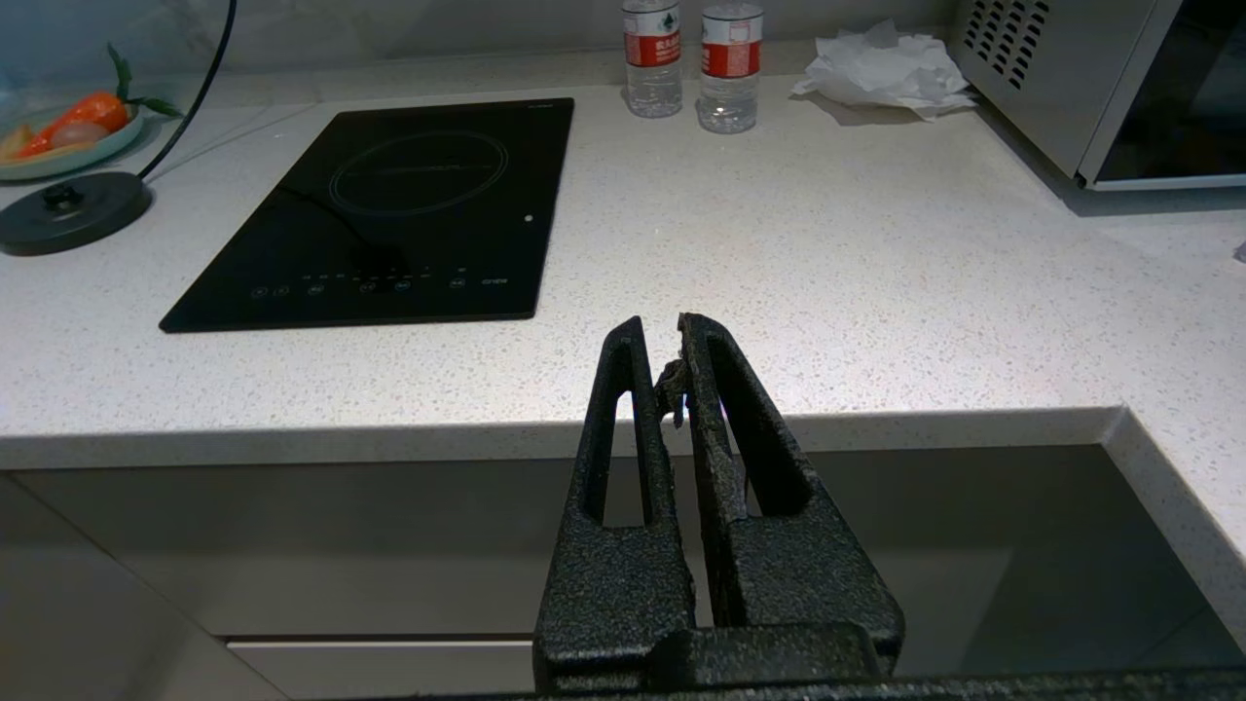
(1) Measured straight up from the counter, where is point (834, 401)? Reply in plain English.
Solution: Its height is 0.0 cm.
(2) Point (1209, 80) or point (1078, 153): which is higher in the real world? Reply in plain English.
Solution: It's point (1209, 80).
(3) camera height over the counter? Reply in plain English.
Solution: The camera is at 31.9 cm.
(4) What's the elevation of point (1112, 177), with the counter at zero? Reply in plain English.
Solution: Its height is 3.9 cm.
